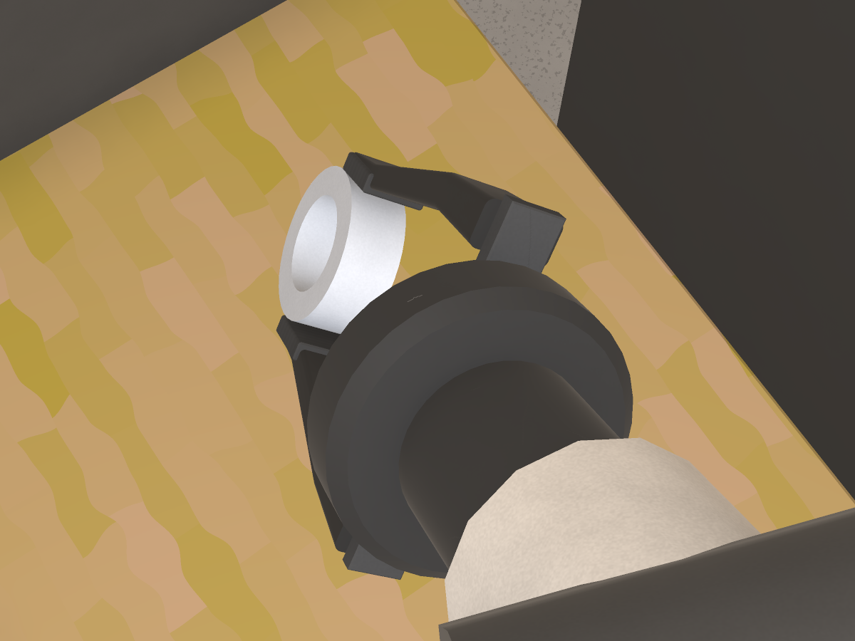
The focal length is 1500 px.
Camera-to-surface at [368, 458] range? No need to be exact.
Looks like 36 centimeters.

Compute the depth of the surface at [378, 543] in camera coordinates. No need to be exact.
Maybe 37 centimeters.

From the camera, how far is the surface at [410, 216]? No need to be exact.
Looks like 75 centimeters.

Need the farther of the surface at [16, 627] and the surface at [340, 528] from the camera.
The surface at [16, 627].

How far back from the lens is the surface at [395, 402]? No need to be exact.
I'd say 35 centimeters.

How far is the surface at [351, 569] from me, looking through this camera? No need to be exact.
40 centimeters or so.

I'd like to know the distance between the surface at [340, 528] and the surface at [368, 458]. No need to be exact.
~5 centimeters

